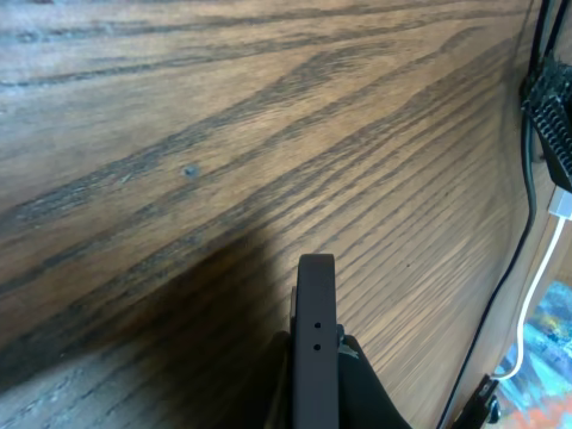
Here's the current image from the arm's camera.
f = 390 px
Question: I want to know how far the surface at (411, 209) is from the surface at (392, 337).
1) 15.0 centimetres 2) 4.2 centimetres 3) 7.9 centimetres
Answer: 3

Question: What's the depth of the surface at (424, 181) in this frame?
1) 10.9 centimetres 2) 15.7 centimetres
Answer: 2

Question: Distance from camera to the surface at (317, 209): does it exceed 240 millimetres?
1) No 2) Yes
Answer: 1

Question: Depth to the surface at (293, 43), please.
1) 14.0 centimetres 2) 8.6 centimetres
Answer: 2

